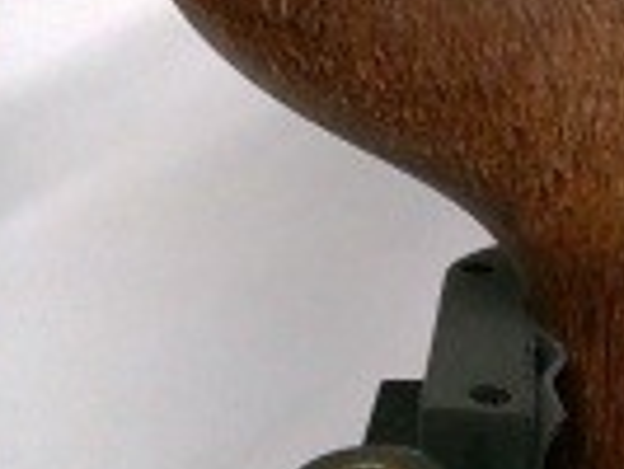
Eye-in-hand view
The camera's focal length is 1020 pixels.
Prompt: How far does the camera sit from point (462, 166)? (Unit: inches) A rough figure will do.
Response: 3

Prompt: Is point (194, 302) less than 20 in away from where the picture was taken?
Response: Yes

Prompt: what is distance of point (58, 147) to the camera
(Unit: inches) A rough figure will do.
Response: 9

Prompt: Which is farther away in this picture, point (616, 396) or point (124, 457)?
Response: point (124, 457)

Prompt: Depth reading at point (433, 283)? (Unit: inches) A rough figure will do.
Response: 8

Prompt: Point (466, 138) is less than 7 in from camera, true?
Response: Yes

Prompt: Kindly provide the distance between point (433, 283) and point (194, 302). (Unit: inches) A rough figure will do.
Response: 2

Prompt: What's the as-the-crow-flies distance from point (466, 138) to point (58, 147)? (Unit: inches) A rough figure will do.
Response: 7

